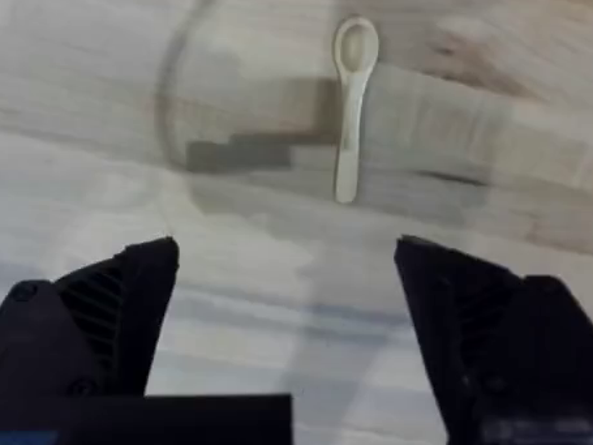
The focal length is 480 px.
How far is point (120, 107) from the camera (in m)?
0.287
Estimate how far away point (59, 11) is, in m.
0.264
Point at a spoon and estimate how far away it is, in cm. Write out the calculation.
Position in the image: (351, 103)
Opposite edges: (355, 17), (355, 199)
Apparent span = 199 - 17 = 182 px
Actual span ≈ 11.1 cm
Depth = focal length · actual span / apparent span = 480 · 11.1 / 182 = 29.3 cm
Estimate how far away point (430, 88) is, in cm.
28.9
